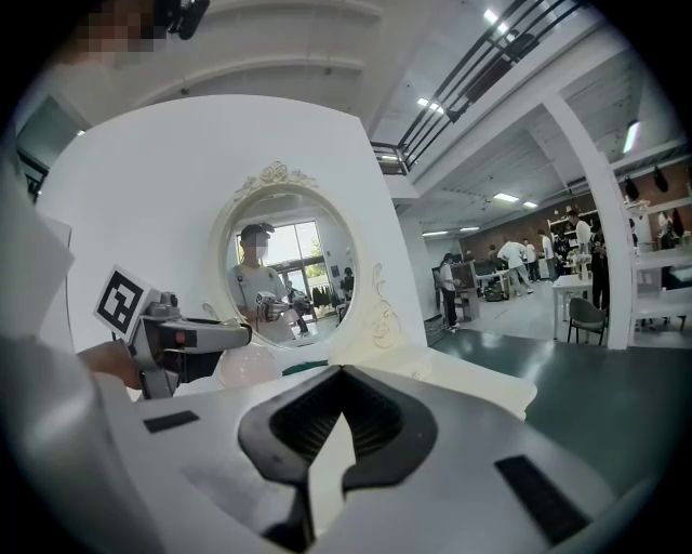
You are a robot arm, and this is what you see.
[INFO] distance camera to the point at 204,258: 42.1 centimeters.
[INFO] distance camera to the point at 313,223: 55.5 centimeters.
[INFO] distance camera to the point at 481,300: 379.1 centimeters.
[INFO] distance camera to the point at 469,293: 299.4 centimeters.
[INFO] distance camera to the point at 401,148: 255.0 centimeters.
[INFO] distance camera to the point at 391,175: 231.3 centimeters.
